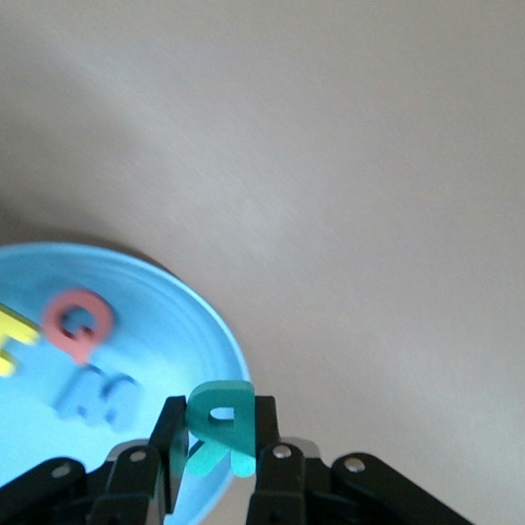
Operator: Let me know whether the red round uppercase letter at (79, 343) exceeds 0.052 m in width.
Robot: No.
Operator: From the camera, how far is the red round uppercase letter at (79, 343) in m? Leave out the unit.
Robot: 0.211
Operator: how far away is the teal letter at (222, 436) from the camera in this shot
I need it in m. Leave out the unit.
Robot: 0.143
